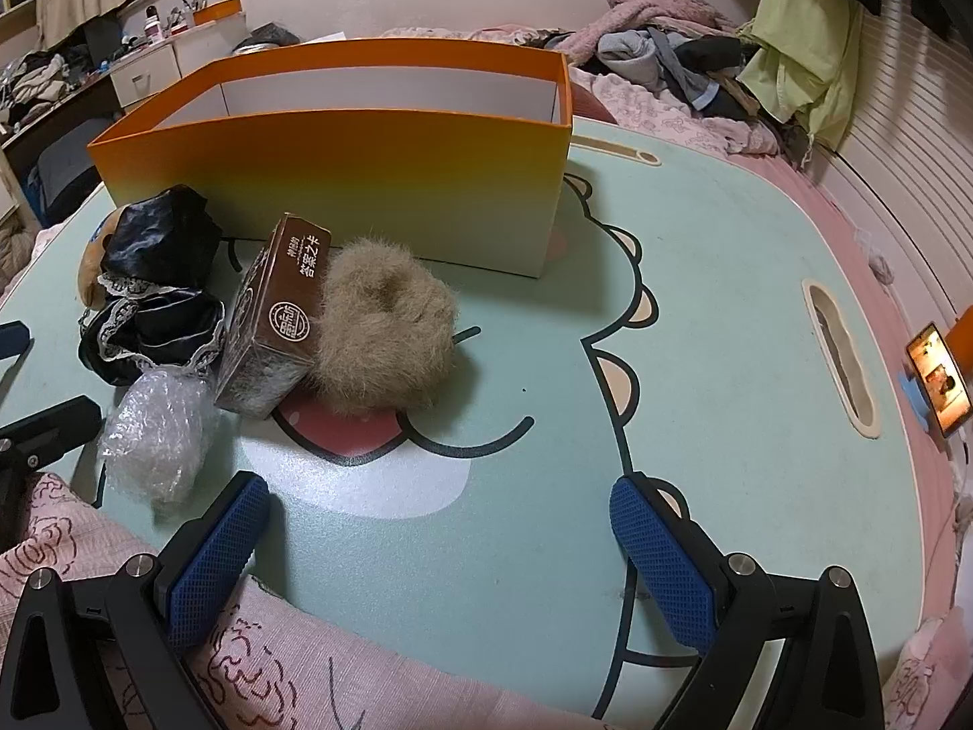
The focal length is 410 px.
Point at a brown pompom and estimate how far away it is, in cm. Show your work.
Position in the image: (385, 344)
Edges: (320, 321), (451, 340)
Size in the image = sqrt((451 - 320)^2 + (340 - 321)^2) = 132 px
True size: about 3.6 cm
Distance from the camera = focal length * true size / size in the image = 410 * 3.6 / 132 = 11.2 cm
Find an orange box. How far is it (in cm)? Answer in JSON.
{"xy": [434, 147], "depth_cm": 11.7}
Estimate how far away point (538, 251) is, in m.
0.148
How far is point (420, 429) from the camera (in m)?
0.122
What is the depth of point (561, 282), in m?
0.156
